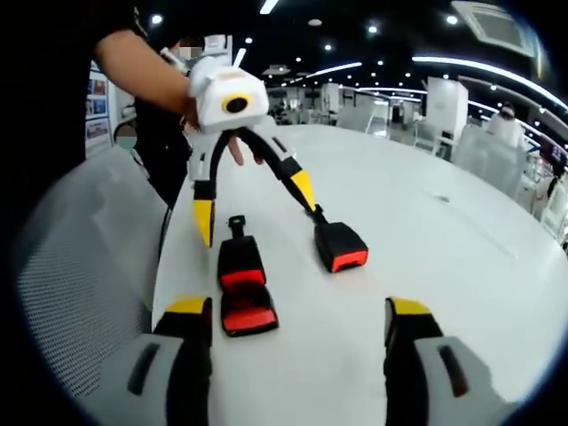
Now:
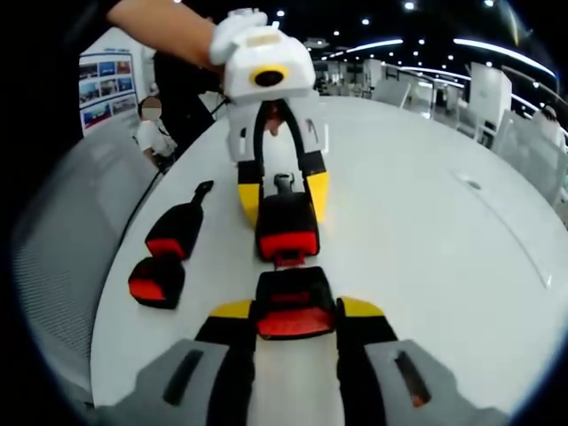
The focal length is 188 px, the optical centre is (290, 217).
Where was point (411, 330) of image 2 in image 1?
[430, 293]
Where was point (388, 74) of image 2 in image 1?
[345, 96]
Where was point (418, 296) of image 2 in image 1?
[427, 275]
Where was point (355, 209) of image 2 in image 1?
[370, 229]
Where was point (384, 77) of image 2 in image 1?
[341, 100]
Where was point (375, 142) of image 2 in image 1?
[360, 173]
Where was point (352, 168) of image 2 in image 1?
[353, 198]
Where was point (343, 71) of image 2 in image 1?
[302, 97]
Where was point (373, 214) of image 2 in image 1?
[382, 231]
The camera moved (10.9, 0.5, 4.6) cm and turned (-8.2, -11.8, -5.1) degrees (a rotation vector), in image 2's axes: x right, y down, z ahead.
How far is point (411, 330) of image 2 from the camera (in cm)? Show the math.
In image 1: (430, 293)
Lens distortion: too large to triangulate
Depth by eye ≈ 9.6 cm
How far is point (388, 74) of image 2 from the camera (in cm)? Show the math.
In image 1: (345, 96)
Lens distortion: too large to triangulate
Depth by eye ≈ 415.6 cm
